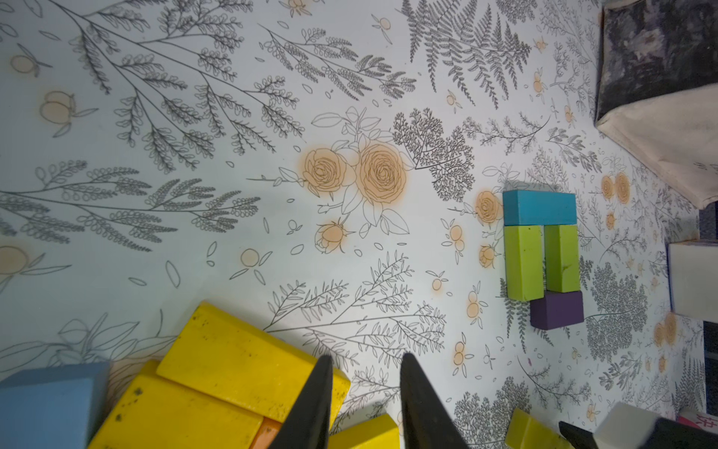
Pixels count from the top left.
From the viewpoint of this photo, the surface at x=620, y=172 is 0.327 m away.
From the viewpoint of this photo, the surface at x=595, y=61 is 0.312 m away.
From the viewpoint of this photo, the surface at x=223, y=35 is 0.138 m away.
From the viewpoint of this photo, the surface at x=453, y=341 is 0.195 m away.
From the viewpoint of this photo, the surface at x=111, y=23 is 0.118 m away.
From the viewpoint of this photo, the surface at x=631, y=368 is 0.314 m away.
